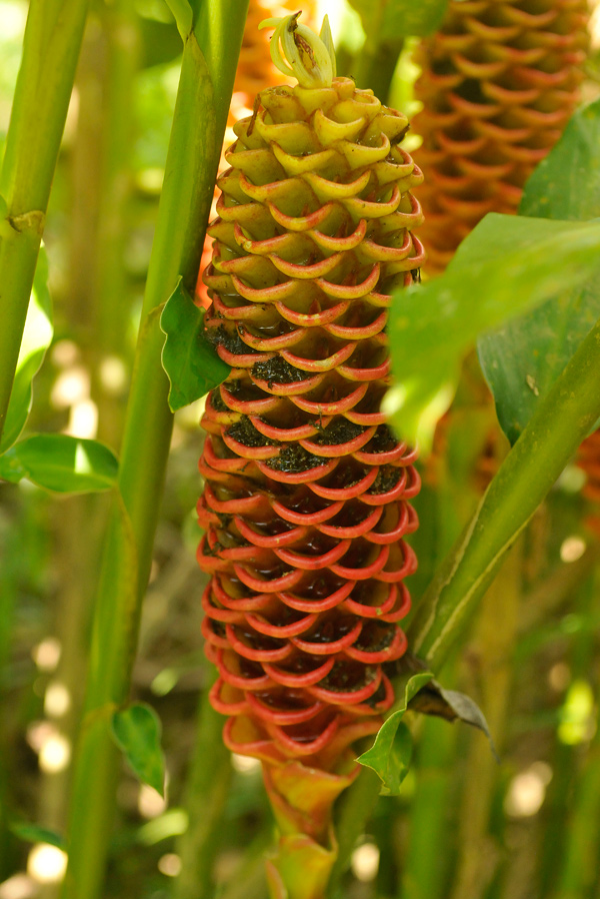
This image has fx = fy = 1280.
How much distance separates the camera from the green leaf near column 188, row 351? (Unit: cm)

42.3cm

